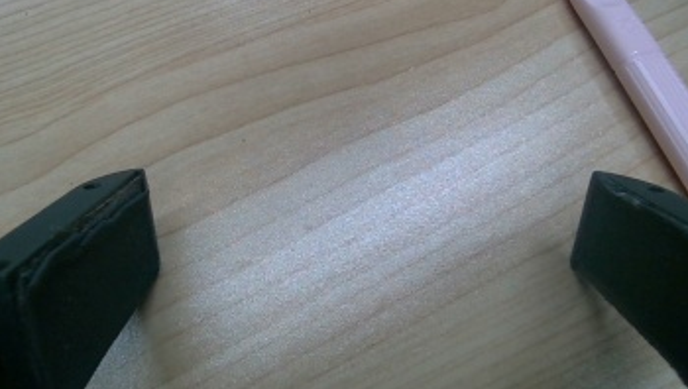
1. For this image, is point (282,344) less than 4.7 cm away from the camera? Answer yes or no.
No.
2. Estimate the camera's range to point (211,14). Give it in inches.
4.9 in.
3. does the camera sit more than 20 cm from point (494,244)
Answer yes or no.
No.
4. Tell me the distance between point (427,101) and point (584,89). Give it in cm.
4.5 cm.
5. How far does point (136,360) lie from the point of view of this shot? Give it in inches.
3.5 in.
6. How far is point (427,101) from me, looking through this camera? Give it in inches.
4.5 in.
